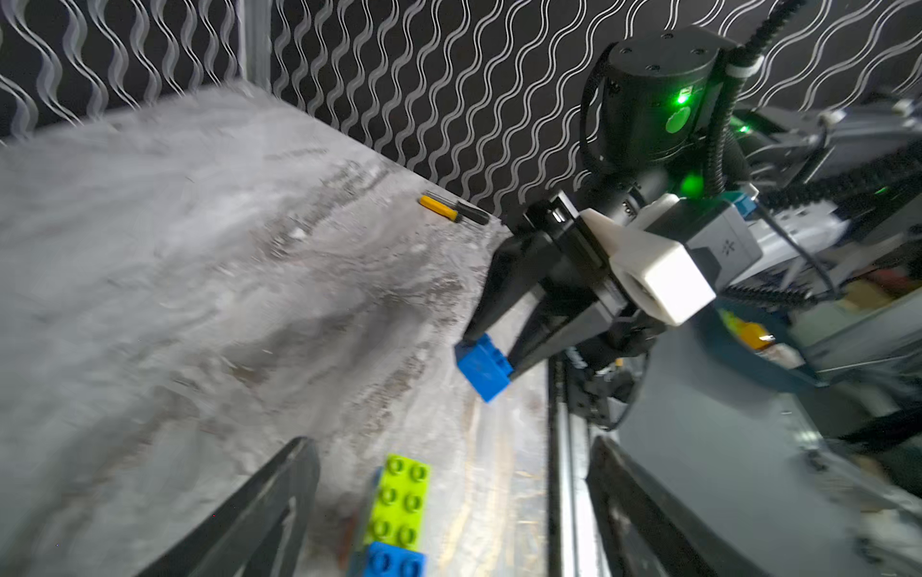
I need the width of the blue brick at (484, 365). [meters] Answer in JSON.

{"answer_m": 0.036}

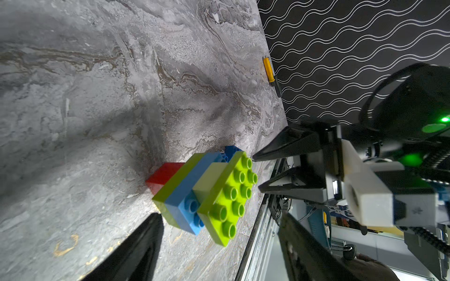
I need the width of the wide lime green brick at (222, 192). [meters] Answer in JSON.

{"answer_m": 0.042}

